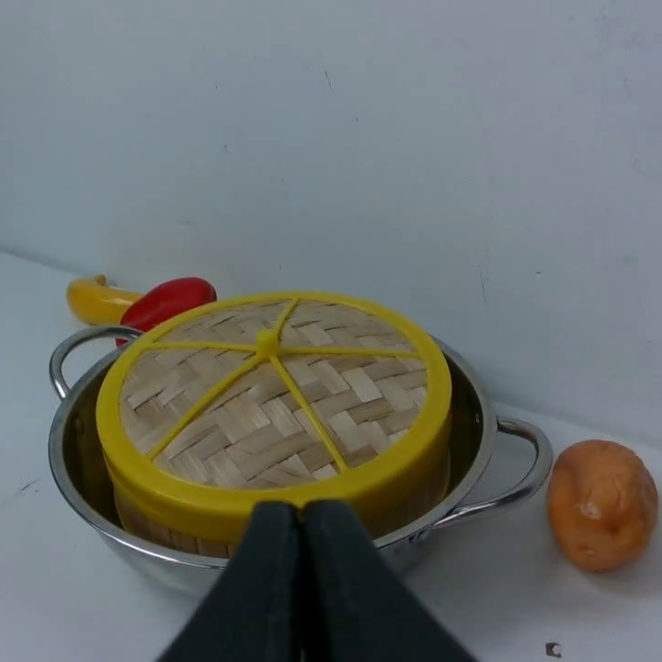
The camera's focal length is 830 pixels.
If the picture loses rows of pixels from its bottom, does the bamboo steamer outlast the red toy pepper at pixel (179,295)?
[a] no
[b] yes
[a]
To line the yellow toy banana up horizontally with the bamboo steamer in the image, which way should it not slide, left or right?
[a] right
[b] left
[b]
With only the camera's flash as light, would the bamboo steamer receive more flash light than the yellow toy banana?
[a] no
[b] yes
[b]
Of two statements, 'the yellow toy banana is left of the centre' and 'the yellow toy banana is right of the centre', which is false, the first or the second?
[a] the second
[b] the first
[a]
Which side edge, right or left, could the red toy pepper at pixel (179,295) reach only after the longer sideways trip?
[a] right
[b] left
[a]
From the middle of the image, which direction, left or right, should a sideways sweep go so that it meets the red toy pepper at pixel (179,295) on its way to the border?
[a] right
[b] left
[b]
